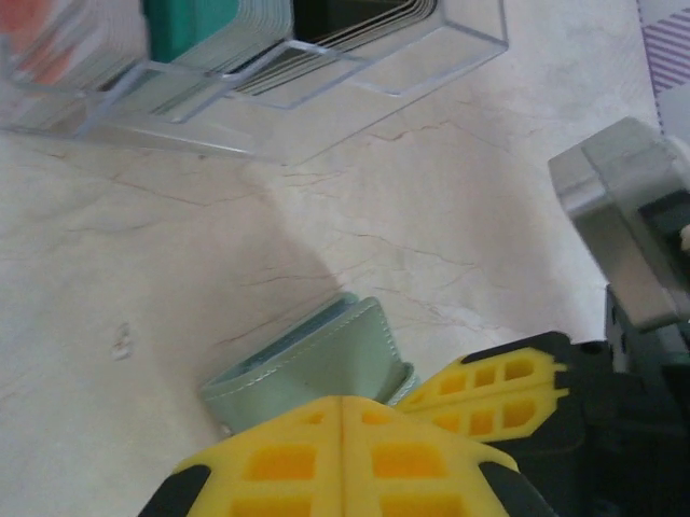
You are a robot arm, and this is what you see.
### is the spot at (164, 176) behind the spot at (663, 191) depth-wise
yep

### Please tell me the depth of the spot at (57, 377) as seen from the camera. A rough figure will do. Say it as you would aloud.
twelve centimetres

### How far back from the lens is the spot at (127, 276)? A rough figure will do. Say it as you would aloud.
thirteen centimetres

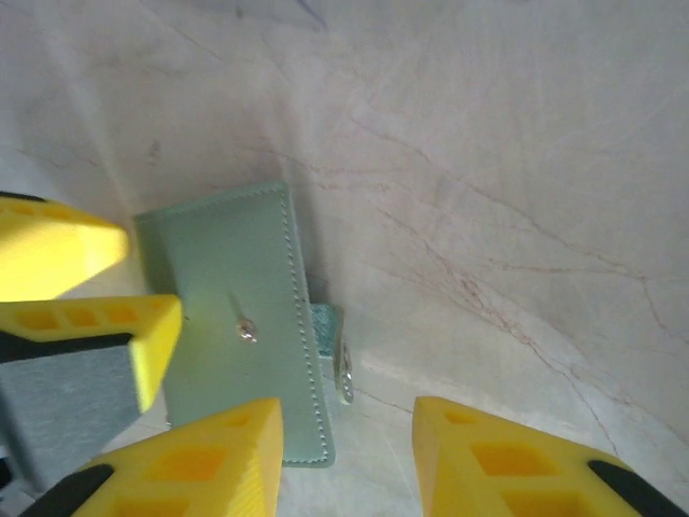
### Please tell me the depth of the short strap located at (325, 329) as seen from the camera. A rough figure will do. Say it as you would aloud.
sixteen centimetres

### How far back from the lens is the spot at (441, 182)? A rough figure will do. Say it as you would aloud.
fourteen centimetres

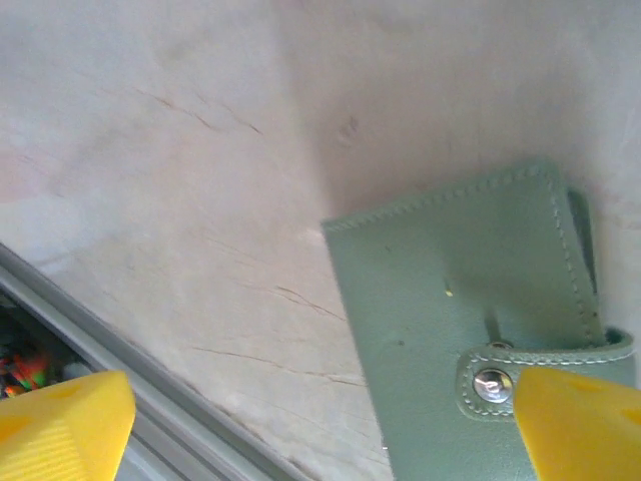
### Please tell me the depth of the card holder located at (452, 310) as seen from the camera. A rough figure will do. Say it as you would aloud.
eleven centimetres

### How far back from the lens is the spot at (437, 357)? A rough figure will do. Say it as you would aloud.
twelve centimetres

